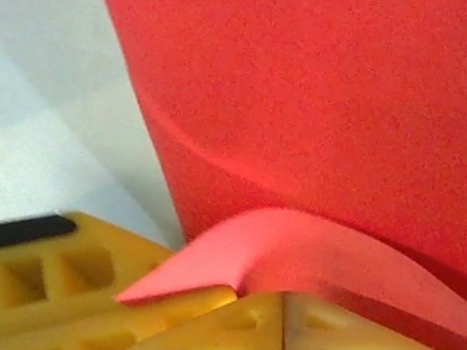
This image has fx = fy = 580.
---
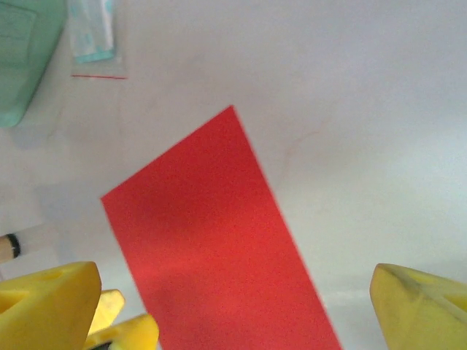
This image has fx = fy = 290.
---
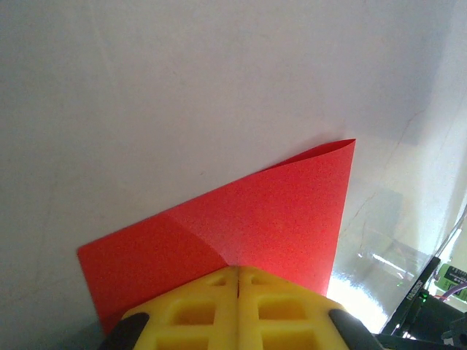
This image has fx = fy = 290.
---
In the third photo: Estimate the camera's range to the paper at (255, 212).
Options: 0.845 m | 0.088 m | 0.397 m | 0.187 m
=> 0.088 m
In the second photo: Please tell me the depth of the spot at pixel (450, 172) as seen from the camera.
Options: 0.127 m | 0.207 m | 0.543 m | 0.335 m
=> 0.127 m
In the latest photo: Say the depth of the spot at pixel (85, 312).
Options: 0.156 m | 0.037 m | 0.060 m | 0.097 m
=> 0.060 m
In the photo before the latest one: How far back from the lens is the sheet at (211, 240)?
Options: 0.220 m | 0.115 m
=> 0.220 m
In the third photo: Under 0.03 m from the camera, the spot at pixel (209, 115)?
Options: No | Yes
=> No
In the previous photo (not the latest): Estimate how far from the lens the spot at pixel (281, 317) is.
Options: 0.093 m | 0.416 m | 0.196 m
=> 0.196 m
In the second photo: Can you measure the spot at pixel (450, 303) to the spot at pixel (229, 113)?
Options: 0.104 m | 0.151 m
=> 0.151 m
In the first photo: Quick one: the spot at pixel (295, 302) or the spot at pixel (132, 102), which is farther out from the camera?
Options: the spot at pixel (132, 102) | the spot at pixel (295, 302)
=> the spot at pixel (132, 102)
